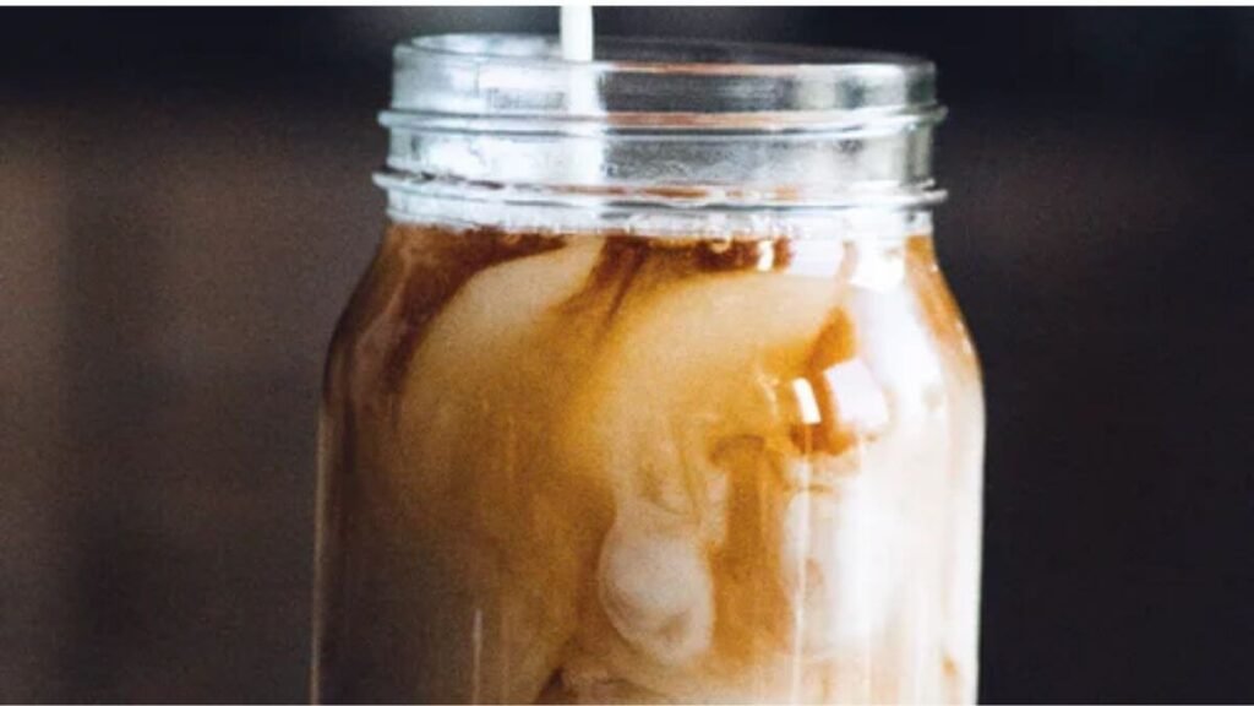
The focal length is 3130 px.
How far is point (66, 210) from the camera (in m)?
0.483
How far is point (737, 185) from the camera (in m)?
0.380
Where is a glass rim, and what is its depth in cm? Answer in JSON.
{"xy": [753, 52], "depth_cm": 42.7}
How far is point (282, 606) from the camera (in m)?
0.499
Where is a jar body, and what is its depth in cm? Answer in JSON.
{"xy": [649, 474], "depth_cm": 37.1}
